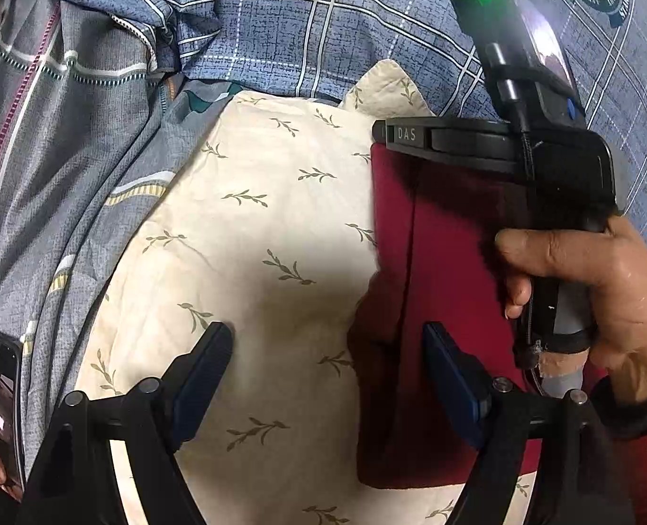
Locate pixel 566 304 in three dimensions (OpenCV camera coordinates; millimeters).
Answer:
(107, 21, 96)

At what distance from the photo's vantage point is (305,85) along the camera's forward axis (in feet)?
0.775

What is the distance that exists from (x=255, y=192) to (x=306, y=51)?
16.2cm

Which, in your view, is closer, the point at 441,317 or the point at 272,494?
the point at 272,494

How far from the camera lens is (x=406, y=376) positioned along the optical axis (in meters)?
0.111

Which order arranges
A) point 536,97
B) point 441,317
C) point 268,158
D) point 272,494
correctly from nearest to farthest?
point 536,97 < point 272,494 < point 441,317 < point 268,158

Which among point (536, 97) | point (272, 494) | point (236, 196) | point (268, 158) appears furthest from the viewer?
point (268, 158)

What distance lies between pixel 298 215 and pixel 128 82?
0.595 ft

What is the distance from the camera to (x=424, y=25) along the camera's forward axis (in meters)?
0.177

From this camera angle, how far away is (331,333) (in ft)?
0.427

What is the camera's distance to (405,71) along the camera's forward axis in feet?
0.689

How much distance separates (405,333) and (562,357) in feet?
0.274

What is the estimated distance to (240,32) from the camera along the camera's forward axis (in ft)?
0.678

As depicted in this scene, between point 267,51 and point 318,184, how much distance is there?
165 millimetres

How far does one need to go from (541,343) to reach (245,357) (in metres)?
0.138

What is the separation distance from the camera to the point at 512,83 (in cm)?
7.2

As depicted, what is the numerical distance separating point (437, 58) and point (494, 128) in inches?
6.92

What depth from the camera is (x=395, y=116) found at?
0.214m

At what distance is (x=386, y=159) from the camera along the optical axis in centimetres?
16.9

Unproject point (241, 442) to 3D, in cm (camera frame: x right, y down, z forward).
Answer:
(-3.3, 7.3, 9.9)

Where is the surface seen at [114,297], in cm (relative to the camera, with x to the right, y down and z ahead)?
(-10.3, 1.9, 11.8)

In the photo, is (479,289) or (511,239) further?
(479,289)
